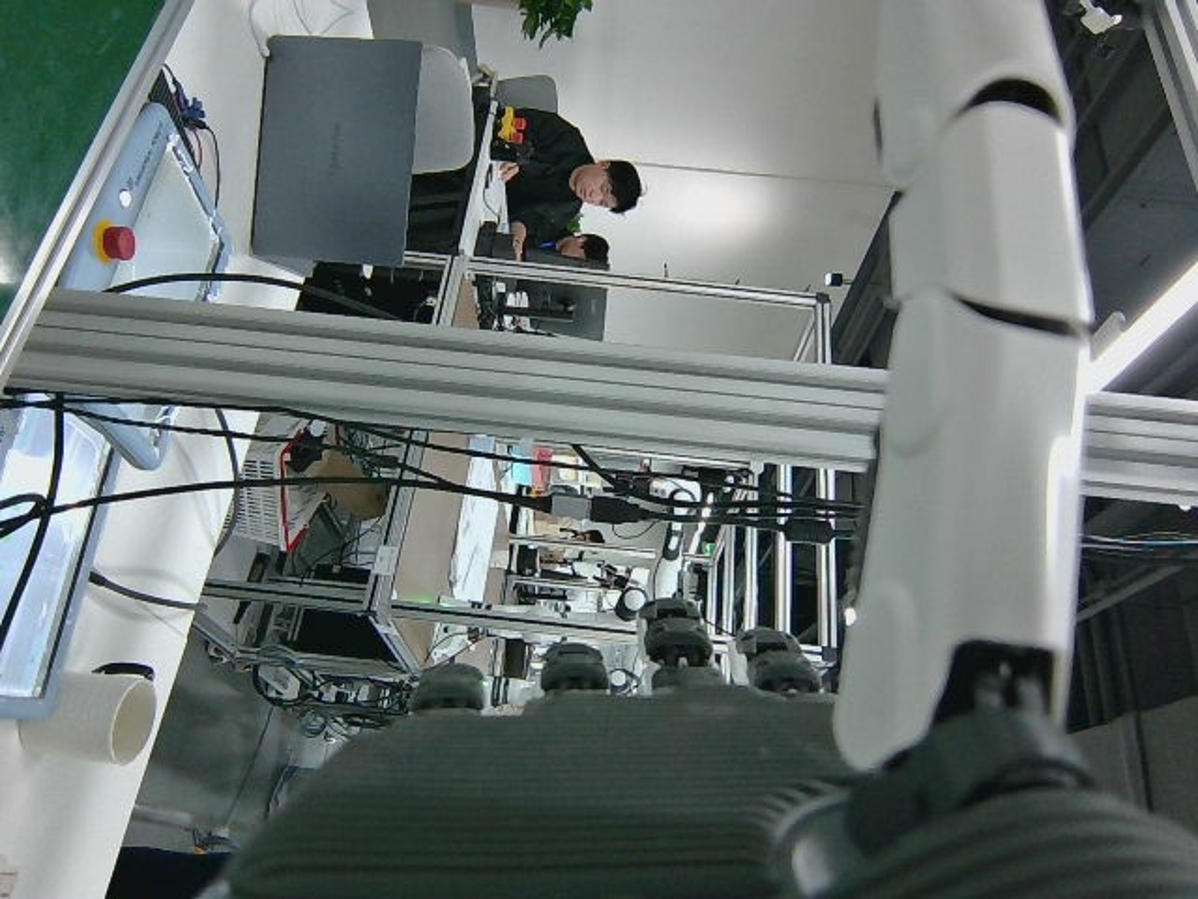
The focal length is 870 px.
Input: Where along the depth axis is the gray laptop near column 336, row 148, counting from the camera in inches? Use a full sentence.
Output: The camera depth at the gray laptop near column 336, row 148 is 47.8 inches.
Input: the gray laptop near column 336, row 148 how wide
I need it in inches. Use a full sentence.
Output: The physical width of the gray laptop near column 336, row 148 comes out to 8.8 inches.
